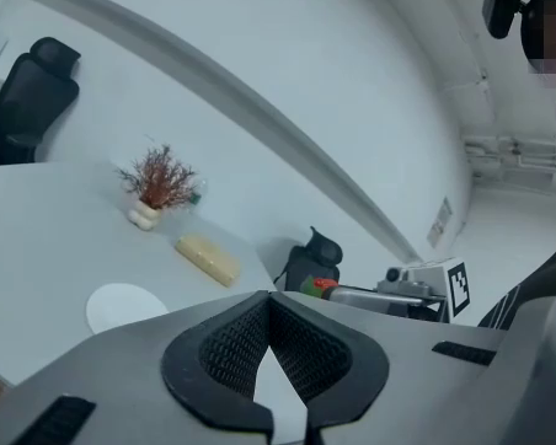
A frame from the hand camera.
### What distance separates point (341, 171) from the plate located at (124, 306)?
120.9 centimeters

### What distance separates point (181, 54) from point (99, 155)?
72.9 centimeters

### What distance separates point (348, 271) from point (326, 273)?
51.3 centimeters

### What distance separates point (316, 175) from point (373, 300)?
114.3 centimeters

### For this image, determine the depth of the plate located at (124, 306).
25.7 centimeters

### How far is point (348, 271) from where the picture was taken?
160.0 centimeters

